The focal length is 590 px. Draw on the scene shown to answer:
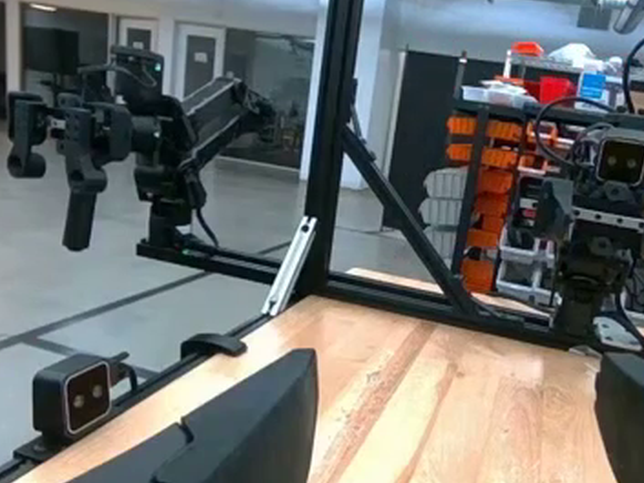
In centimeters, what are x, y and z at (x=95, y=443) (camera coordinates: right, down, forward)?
(-16.1, 14.7, 44.1)

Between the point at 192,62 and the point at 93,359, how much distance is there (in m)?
5.337

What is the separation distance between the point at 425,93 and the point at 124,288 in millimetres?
2311

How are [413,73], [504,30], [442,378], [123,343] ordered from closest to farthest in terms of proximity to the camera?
[442,378] → [123,343] → [413,73] → [504,30]

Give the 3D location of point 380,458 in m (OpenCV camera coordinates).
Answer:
(0.047, 0.171, 0.455)

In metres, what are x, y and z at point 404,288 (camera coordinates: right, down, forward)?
(0.123, 0.070, 0.857)

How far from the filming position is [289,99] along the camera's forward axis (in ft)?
17.370

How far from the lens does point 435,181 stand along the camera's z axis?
3.041 m

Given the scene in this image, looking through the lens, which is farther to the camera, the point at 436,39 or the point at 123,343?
the point at 436,39

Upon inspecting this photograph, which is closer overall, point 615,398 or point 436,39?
point 615,398

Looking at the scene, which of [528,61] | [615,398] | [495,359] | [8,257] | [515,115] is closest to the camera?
[615,398]

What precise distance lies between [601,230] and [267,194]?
14.796ft

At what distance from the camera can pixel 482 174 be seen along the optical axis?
275.6cm

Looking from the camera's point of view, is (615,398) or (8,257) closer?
(615,398)

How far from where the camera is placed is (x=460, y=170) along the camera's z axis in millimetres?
2888

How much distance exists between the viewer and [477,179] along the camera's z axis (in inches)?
108.41

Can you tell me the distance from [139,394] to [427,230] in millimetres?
2682

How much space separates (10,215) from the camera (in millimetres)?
4455

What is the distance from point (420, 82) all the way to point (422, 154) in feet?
1.615

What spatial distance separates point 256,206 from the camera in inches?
178.21

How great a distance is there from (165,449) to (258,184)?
5.192m

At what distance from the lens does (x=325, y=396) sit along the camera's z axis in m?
0.547

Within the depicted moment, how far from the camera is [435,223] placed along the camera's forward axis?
3.059 meters
